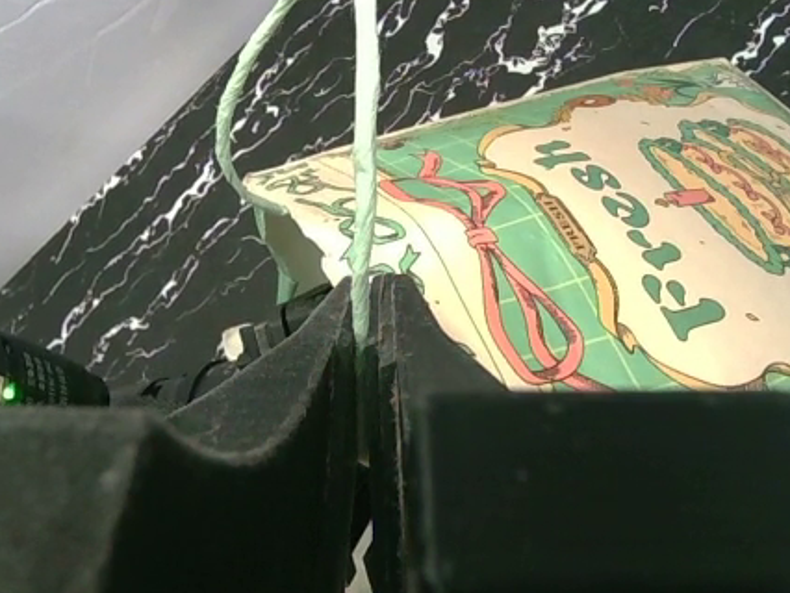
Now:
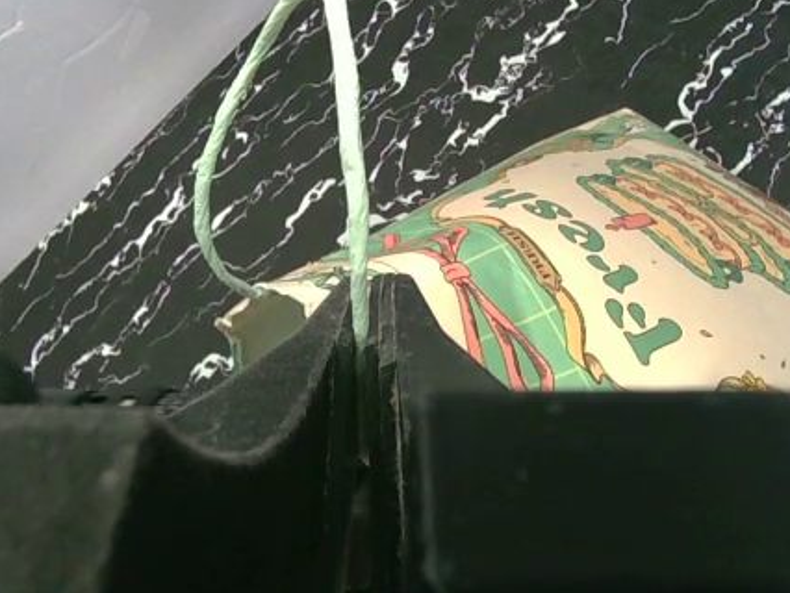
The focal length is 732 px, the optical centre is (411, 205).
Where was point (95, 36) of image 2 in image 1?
[127, 8]
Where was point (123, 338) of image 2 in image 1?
[151, 311]
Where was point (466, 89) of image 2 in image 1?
[502, 61]
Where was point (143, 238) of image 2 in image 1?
[173, 212]
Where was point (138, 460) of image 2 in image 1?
on the gripper
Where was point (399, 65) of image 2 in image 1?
[433, 37]
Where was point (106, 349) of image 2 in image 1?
[135, 322]
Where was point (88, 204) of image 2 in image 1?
[119, 179]
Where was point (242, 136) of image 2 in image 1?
[272, 109]
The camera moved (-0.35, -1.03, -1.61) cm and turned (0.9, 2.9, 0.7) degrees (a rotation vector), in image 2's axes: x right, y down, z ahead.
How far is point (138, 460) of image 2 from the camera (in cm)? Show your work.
In image 1: it moves with the camera, so can't triangulate
Estimated depth ≈ 3.5 cm
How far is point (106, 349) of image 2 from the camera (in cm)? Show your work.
In image 1: (135, 322)
Lens distortion: small
With the camera's turn undone = (135, 322) rotated by (-0.9, -2.9, -0.7) degrees = (93, 340)
Disparity in x = 93 - 106 = -13 px
Pixels from centre = 93 - 411 = -318 px
Depth = (focal length · move right - pixels from centre · move ahead) / disparity = (732 · (-0.35) - (-318) · (-1.61)) / (-13) = (-256.2 - 511.98) / (-13) = -768.18 / (-13) = 59.1 cm
